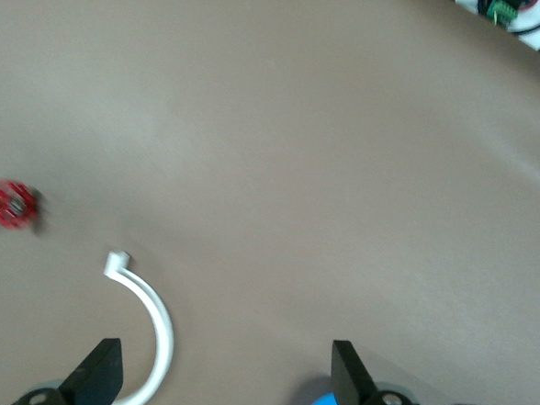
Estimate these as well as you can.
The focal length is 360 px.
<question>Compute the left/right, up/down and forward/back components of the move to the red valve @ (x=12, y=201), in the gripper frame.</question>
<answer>left: 23.7 cm, then up: 6.8 cm, then forward: 21.0 cm</answer>
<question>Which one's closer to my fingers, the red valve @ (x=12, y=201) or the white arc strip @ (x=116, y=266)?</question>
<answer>the white arc strip</answer>
